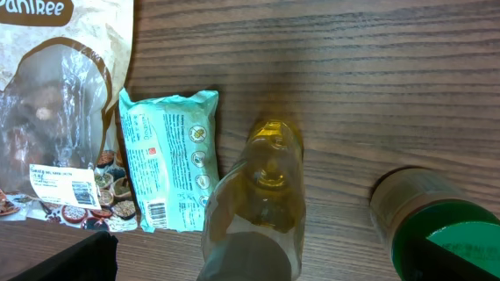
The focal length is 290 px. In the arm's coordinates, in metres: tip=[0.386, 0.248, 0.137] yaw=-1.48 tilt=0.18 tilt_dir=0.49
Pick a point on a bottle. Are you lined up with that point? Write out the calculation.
Bottle: at (255, 206)
Going straight down, the gripper lands at: (265, 248)
Offset right in the image ≈ -0.005 m
Offset up in the image ≈ 0.009 m
Image right, in the arm's axes = (cos(yaw), sin(yaw)) = (cos(-1.48), sin(-1.48)) = (0.091, -0.996)
Image up, in the arm's axes = (-sin(yaw), cos(yaw)) = (0.996, 0.091)
Move = offset right × image right + offset up × image up = -0.005 × (0.091, -0.996) + 0.009 × (0.996, 0.091) = (0.009, 0.006) m
New position = tip + move = (0.386, 0.248) + (0.009, 0.006) = (0.395, 0.254) m
Distance to move = √(0.009² + 0.006²) = 0.011 m
Lined up (within 0.02 m)? 0.011 < 0.02, so yes
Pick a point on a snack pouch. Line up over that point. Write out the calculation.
Snack pouch: at (167, 123)
Going straight down, the gripper lands at: (265, 248)
Offset right in the image ≈ -0.081 m
Offset up in the image ≈ 0.018 m
Image right, in the arm's axes = (cos(yaw), sin(yaw)) = (cos(-1.48), sin(-1.48)) = (0.091, -0.996)
Image up, in the arm's axes = (-sin(yaw), cos(yaw)) = (0.996, 0.091)
Move = offset right × image right + offset up × image up = -0.081 × (0.091, -0.996) + 0.018 × (0.996, 0.091) = (0.011, 0.082) m
New position = tip + move = (0.386, 0.248) + (0.011, 0.082) = (0.397, 0.330) m
Distance to move = √(0.011² + 0.082²) = 0.083 m
Lined up before the move (within 0.02 m)? 0.083 ≥ 0.02, so no
